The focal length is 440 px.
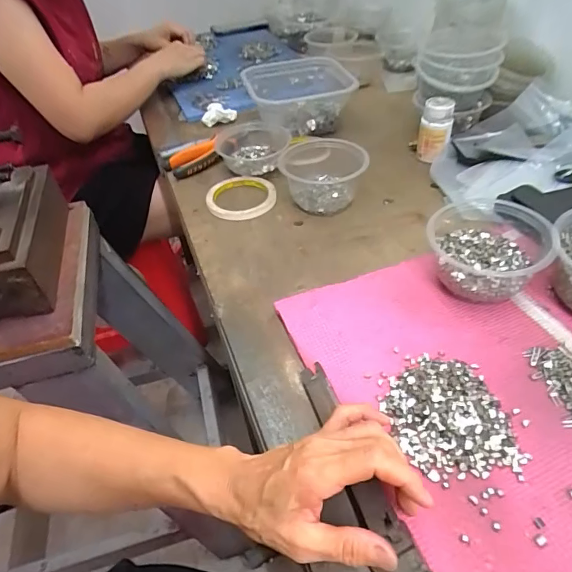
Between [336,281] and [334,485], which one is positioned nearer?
[334,485]

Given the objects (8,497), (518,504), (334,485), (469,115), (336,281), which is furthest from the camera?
(469,115)

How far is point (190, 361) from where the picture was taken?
1.052 metres

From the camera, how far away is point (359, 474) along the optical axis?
0.272 m

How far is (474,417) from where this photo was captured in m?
0.346

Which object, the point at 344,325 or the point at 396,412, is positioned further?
the point at 344,325

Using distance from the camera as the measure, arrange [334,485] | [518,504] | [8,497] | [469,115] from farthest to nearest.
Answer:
[469,115] → [8,497] → [518,504] → [334,485]

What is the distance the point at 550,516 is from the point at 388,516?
113mm

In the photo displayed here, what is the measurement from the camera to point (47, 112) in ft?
2.441

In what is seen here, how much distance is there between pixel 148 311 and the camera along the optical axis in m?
0.904

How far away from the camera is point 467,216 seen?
535mm

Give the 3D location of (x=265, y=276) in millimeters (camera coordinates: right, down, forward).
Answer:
(-23, -11, 500)

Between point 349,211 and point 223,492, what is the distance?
1.251 feet

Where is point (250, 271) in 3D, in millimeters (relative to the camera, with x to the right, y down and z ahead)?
(-41, -17, 505)

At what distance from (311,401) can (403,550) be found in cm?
12.9

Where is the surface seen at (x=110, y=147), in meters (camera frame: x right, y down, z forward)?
(-0.382, -0.300, 0.954)

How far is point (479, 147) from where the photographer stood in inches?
24.77

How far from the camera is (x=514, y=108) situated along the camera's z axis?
2.085 ft

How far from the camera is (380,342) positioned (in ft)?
1.360

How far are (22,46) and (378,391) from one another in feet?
2.466

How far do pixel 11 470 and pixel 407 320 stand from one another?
364 mm

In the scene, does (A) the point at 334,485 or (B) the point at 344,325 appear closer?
(A) the point at 334,485

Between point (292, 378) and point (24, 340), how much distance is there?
1.083 feet
